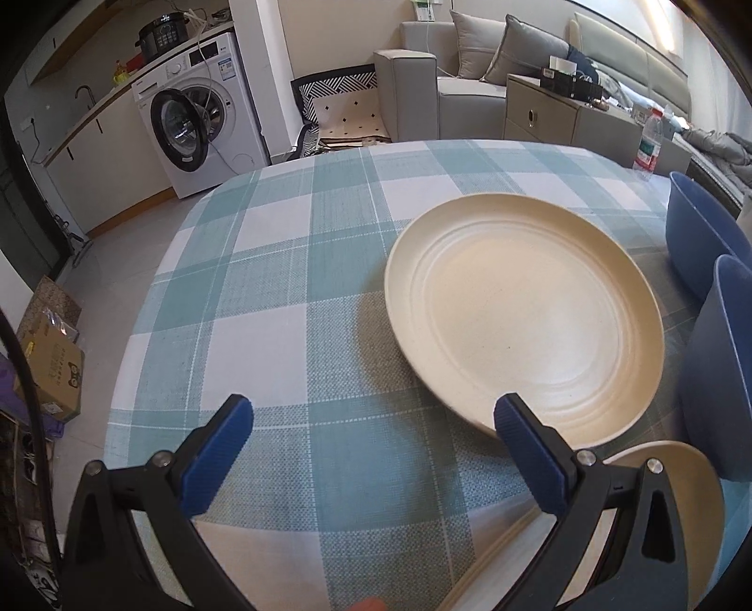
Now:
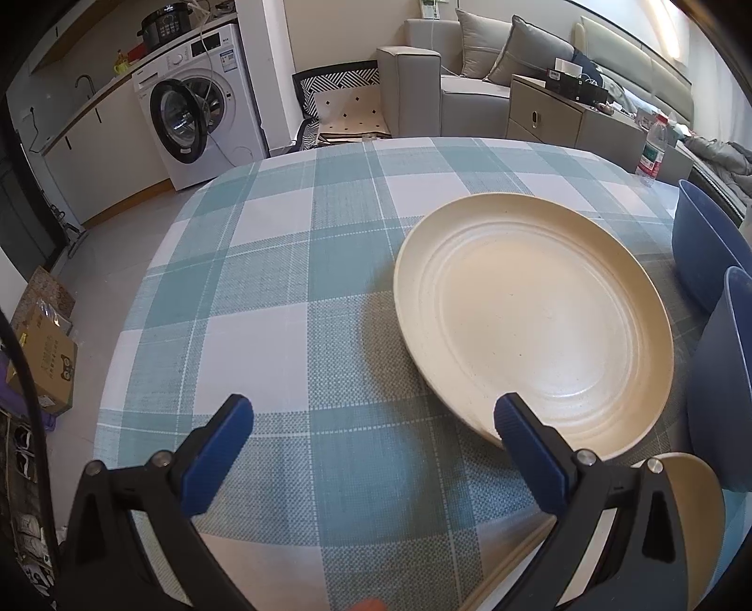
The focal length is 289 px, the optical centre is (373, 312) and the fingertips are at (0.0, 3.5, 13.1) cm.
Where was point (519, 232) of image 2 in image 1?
[509, 230]
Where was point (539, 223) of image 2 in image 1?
[529, 221]
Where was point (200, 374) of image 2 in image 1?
[206, 373]
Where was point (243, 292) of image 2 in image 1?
[245, 295]
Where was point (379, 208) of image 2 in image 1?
[374, 212]
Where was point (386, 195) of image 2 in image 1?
[381, 199]
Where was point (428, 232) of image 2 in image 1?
[418, 233]
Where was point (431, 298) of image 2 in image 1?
[421, 295]
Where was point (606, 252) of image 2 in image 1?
[597, 247]
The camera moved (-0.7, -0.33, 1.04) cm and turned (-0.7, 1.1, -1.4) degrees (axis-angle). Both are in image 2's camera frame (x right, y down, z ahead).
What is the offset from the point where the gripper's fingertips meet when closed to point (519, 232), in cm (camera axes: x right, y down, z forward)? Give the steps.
Same point in image 1: (509, 230)
Lens distortion: too large to triangulate
Estimated depth ≈ 20.0 cm
Right of the camera ≈ 11.4 cm
Down from the camera ≈ -6.3 cm
From the fingertips = (right, down, depth) - fingertips = (11.4, -6.3, 20.0) - (0.0, 3.5, 13.1) = (11.4, -9.8, 6.9) cm
Between the fingers? no
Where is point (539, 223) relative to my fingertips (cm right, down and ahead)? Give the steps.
Same point in image 1: (529, 221)
Lens distortion: too large to triangulate
Estimated depth ≈ 20.1 cm
Right of the camera ≈ 13.6 cm
Down from the camera ≈ -7.3 cm
From the fingertips = (right, down, depth) - fingertips = (13.6, -7.3, 20.1) - (0.0, 3.5, 13.1) = (13.6, -10.8, 7.0) cm
Between the fingers? no
